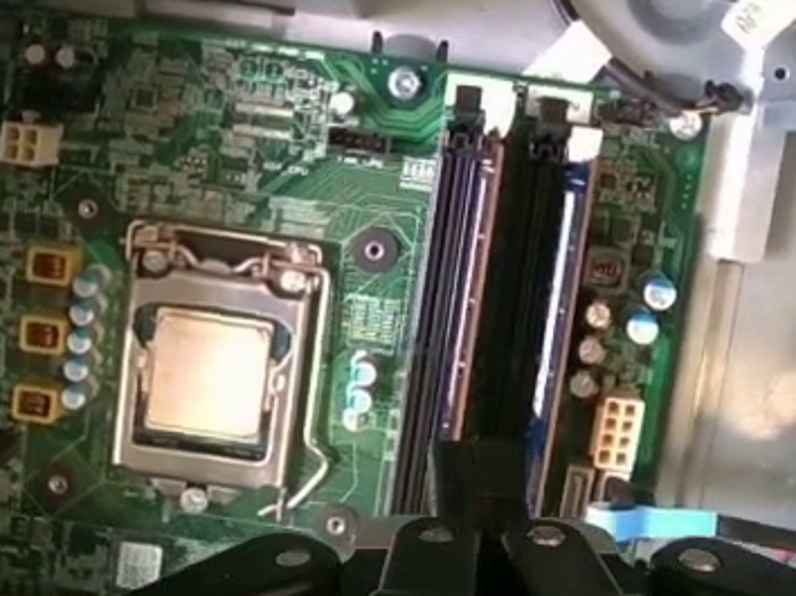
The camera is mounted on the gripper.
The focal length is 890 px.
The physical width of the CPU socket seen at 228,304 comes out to 2 inches.
